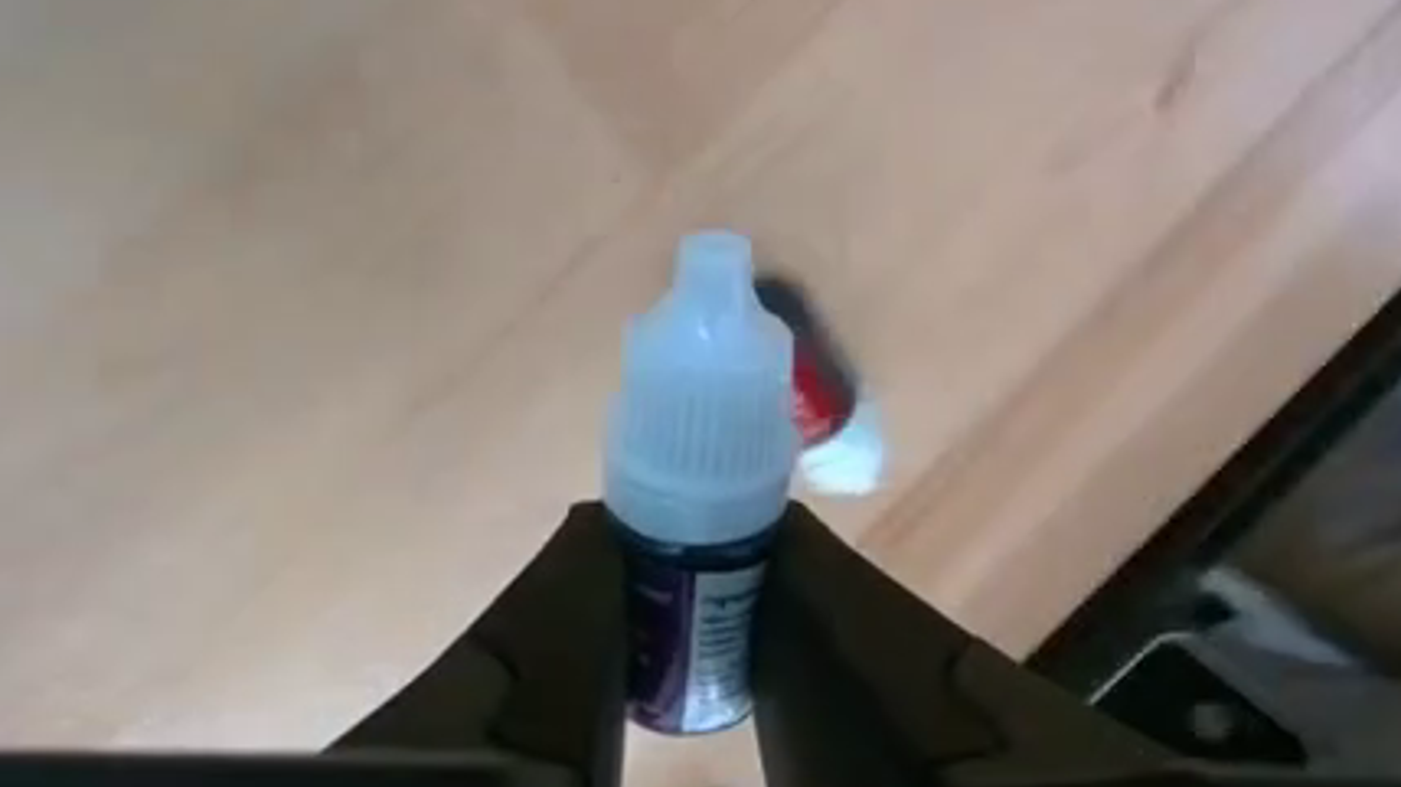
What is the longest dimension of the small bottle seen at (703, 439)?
1.8 inches
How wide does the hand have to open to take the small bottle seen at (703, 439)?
0.6 inches
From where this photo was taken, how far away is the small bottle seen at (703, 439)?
3.6 inches
